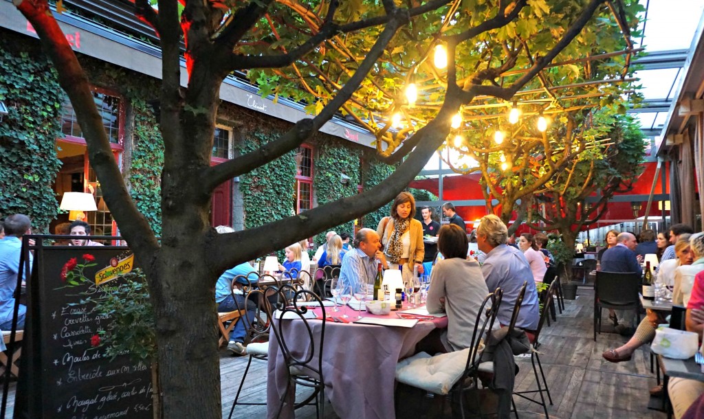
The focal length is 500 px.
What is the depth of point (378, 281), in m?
4.50
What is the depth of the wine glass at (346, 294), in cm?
401.2
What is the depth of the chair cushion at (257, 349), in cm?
368.4
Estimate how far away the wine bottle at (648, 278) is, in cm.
472.3
